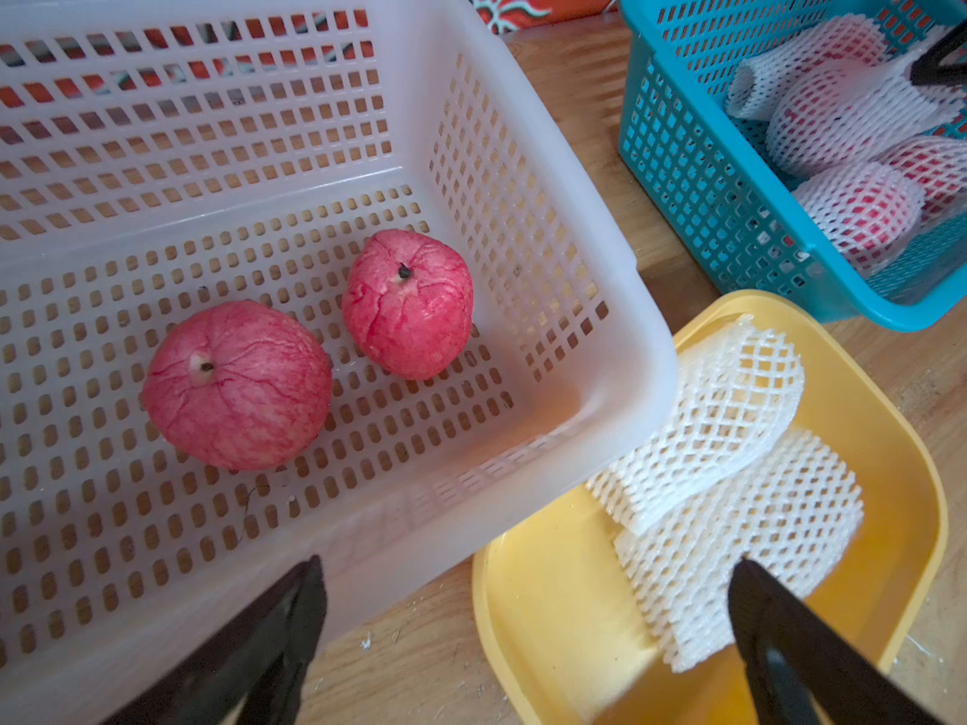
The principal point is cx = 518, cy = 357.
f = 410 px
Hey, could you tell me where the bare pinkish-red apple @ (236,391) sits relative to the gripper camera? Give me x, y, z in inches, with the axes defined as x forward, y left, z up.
[6.4, 4.6, -0.6]

